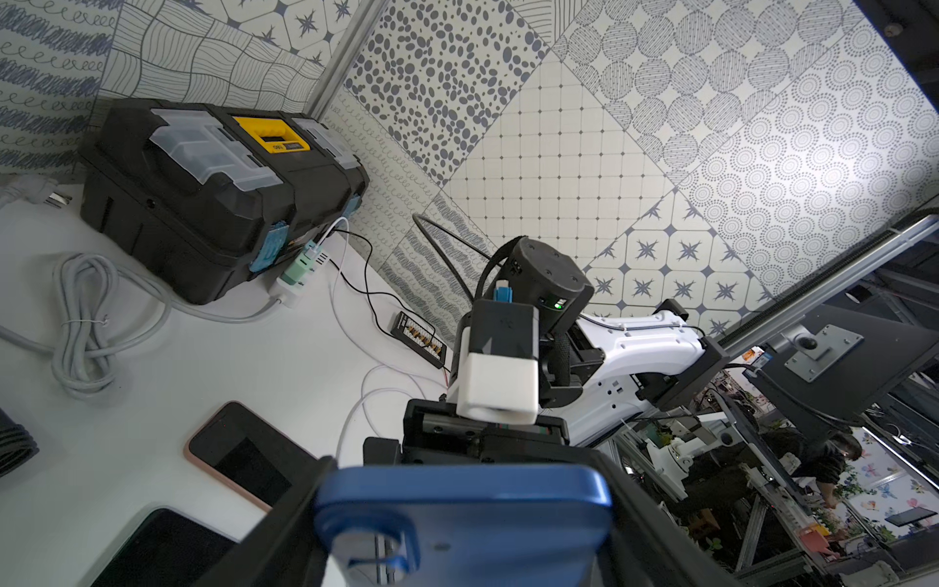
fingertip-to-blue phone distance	19 millimeters
